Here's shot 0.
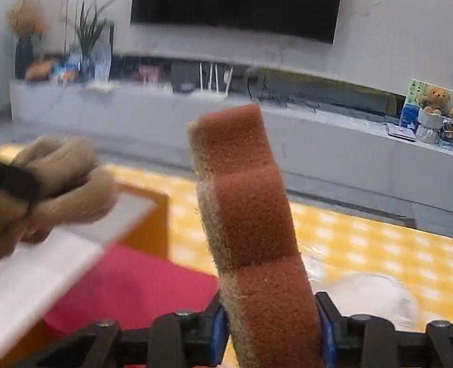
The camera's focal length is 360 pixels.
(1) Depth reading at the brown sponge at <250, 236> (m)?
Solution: 0.11
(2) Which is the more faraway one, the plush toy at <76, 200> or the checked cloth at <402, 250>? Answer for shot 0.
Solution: checked cloth
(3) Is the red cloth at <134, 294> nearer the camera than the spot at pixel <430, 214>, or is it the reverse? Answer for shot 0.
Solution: red cloth at <134, 294>
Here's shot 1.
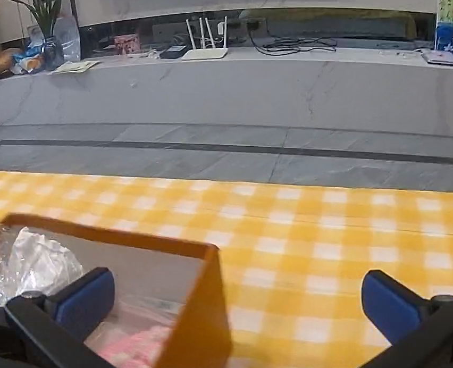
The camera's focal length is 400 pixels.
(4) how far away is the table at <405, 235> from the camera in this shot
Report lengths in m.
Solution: 0.41
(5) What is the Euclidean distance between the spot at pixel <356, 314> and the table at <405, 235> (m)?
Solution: 0.13
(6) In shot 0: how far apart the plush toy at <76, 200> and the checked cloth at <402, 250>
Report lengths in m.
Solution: 0.51
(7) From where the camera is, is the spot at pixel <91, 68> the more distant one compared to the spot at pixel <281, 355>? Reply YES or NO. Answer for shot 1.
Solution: YES.
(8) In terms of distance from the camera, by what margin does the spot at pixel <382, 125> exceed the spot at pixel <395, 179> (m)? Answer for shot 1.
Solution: 0.28
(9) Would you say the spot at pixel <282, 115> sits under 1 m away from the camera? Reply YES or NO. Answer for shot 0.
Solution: NO.
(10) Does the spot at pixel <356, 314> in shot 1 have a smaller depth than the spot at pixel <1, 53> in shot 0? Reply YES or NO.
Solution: YES.
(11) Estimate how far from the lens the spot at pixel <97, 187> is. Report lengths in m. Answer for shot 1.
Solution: 0.57
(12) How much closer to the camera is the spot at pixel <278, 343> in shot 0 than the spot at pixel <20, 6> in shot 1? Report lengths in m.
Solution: 1.85
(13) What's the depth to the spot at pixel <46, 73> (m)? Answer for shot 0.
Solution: 2.19
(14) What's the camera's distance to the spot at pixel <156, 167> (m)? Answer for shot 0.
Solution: 1.74
